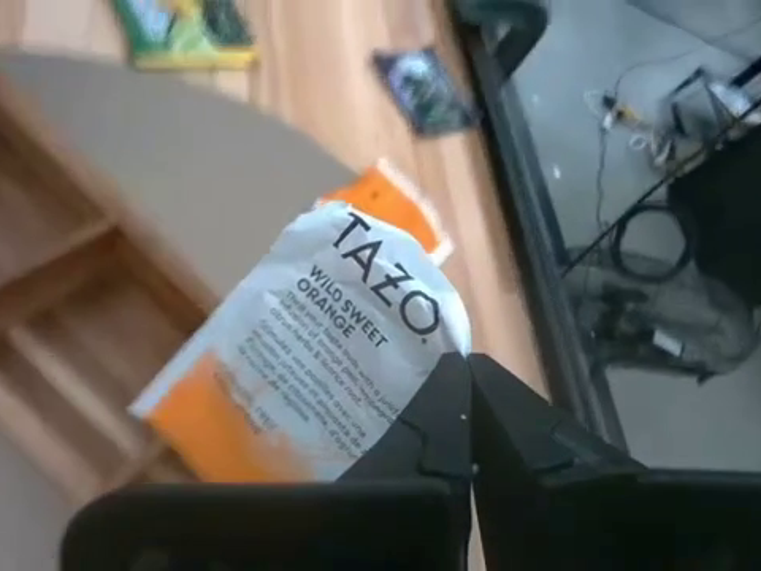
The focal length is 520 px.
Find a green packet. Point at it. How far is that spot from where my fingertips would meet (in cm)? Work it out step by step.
Where the fingertips would meet: at (468, 377), depth ~ 10.9 cm
Green packet: at (187, 34), depth ~ 30.7 cm
Ahead = object depth - fingertip depth = 30.7 - 10.9 = 19.8 cm
Right of the fingertips ~ -14.9 cm
Down from the fingertips ~ -17.2 cm
Total distance = sqrt(ahead**2 + right**2 + down**2) = sqrt(19.8**2 + (-14.9)**2 + (-17.2)**2) = 30.2 cm
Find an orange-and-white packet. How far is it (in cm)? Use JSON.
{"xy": [289, 383], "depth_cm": 12.0}
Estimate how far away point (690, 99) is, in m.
2.63
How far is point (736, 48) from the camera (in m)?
3.23
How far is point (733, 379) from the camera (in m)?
1.91
